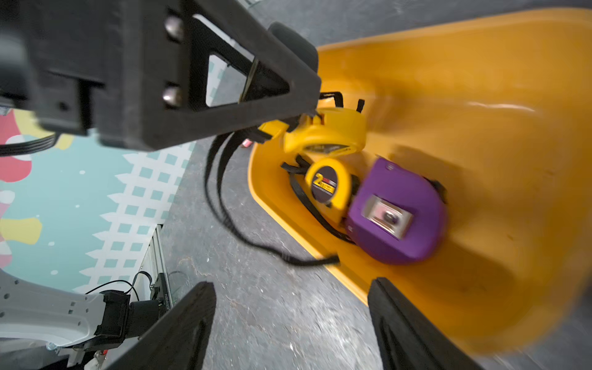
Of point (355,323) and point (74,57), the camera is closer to point (74,57).
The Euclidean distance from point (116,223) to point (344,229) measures 72.5 centimetres.
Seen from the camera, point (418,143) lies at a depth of 18.5 centimetres.
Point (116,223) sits 62.5 centimetres from the camera.
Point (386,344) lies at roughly 8.0 centimetres from the camera.
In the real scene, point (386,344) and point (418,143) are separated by 15.7 centimetres, point to point.
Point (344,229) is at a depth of 19.8 centimetres.
